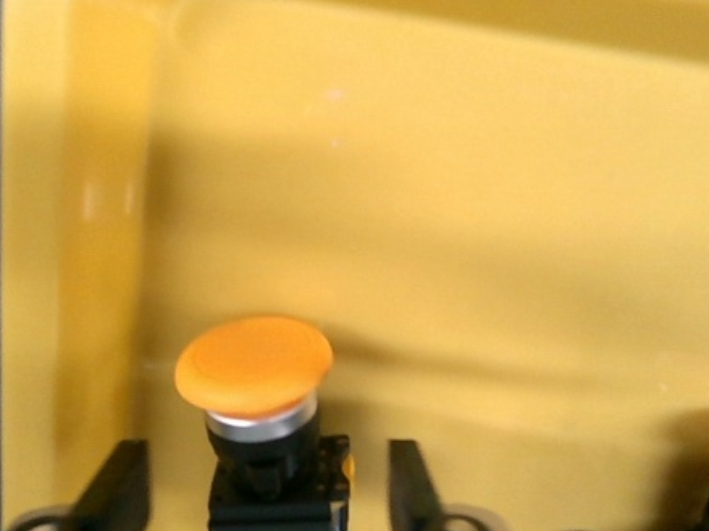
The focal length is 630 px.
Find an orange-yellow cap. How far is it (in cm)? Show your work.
Pixel: (252, 367)
Edges: (176, 367), (330, 367)
Size in the image = 330 - 176 = 154 px
Real size ≈ 3.7 cm
Depth = focal length · real size / size in the image = 630 · 3.7 / 154 = 15.1 cm
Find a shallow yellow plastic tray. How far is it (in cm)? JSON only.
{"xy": [461, 121], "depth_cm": 15.7}
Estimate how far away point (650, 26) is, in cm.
13.6
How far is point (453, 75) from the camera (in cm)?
15.4
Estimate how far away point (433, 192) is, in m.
0.163
